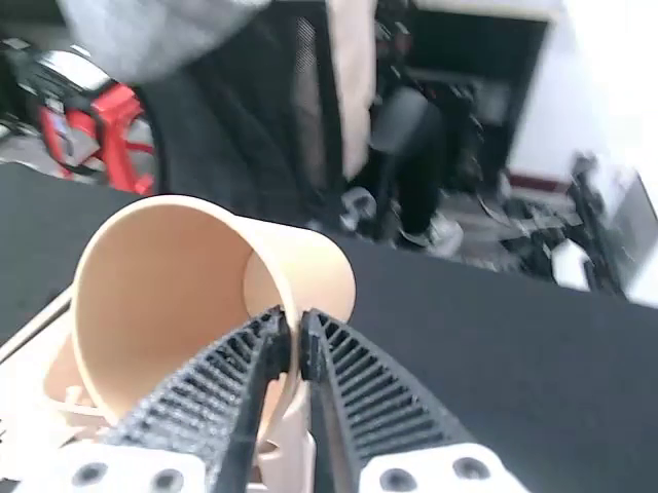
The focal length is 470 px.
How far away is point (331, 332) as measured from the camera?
12.4 cm

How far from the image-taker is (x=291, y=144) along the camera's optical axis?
761mm

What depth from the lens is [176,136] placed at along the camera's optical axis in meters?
0.78

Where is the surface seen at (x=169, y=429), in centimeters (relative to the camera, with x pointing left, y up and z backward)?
(2.8, -3.5, -8.7)

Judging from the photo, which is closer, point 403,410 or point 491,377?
point 403,410

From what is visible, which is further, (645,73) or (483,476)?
(645,73)

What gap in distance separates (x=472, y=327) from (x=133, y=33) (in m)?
0.52

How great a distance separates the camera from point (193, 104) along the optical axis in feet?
2.35

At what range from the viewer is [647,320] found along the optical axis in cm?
46.8

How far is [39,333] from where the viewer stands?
47.3 cm

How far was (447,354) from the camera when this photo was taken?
1.465 ft

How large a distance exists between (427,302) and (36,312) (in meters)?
0.41

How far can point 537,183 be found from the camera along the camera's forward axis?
1.65 metres

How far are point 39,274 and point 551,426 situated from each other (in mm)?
550

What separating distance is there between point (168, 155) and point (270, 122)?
21.3cm

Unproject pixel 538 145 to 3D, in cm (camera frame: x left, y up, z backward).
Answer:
(-73.7, 32.7, -160.6)

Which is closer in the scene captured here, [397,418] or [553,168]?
[397,418]

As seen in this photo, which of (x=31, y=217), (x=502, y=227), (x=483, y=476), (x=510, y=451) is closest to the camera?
(x=483, y=476)

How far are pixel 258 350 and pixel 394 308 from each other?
0.39 meters

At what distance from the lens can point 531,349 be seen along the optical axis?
448 mm

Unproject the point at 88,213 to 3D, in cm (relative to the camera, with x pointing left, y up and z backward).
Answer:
(30.8, 3.6, -61.7)

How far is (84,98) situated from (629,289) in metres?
1.45

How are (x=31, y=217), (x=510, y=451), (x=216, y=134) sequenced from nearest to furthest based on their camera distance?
(x=510, y=451) → (x=31, y=217) → (x=216, y=134)
